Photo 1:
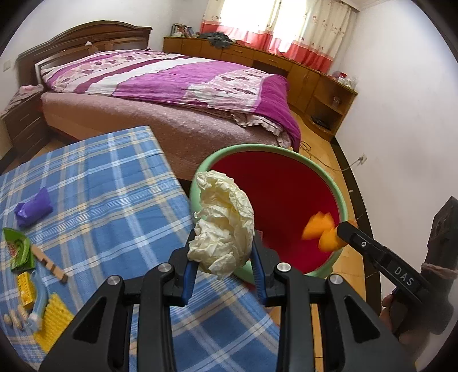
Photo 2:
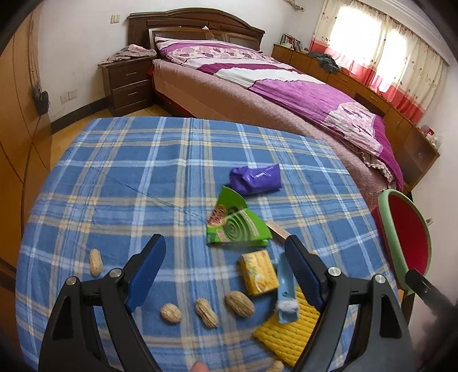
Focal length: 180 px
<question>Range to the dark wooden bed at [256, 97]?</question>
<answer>The z-distance from the camera to the dark wooden bed at [256, 97] is 78.8 centimeters.</answer>
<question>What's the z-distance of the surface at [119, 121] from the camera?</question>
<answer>The camera's distance to the surface at [119, 121] comes out to 28.8 centimeters.</answer>
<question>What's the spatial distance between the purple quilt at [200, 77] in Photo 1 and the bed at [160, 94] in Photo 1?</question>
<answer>The purple quilt at [200, 77] in Photo 1 and the bed at [160, 94] in Photo 1 are 40.0 centimeters apart.</answer>
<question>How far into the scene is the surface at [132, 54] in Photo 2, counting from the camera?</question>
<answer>The distance from the camera to the surface at [132, 54] in Photo 2 is 100.6 centimeters.</answer>
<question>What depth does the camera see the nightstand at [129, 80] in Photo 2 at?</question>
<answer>The camera's distance to the nightstand at [129, 80] in Photo 2 comes out to 110.9 centimeters.</answer>
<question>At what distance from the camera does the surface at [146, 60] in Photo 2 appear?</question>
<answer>The depth of the surface at [146, 60] in Photo 2 is 108.5 centimeters.</answer>
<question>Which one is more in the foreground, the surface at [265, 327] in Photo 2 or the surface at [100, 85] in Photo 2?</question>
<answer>Of the surface at [265, 327] in Photo 2 and the surface at [100, 85] in Photo 2, nearest the camera position is the surface at [265, 327] in Photo 2.</answer>
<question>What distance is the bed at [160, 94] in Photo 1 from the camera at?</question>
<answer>The range from the camera to the bed at [160, 94] in Photo 1 is 64.6 centimeters.</answer>
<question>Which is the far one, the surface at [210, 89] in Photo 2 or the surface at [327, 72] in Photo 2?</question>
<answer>Of the pair the surface at [210, 89] in Photo 2 and the surface at [327, 72] in Photo 2, the one farther out is the surface at [327, 72] in Photo 2.</answer>
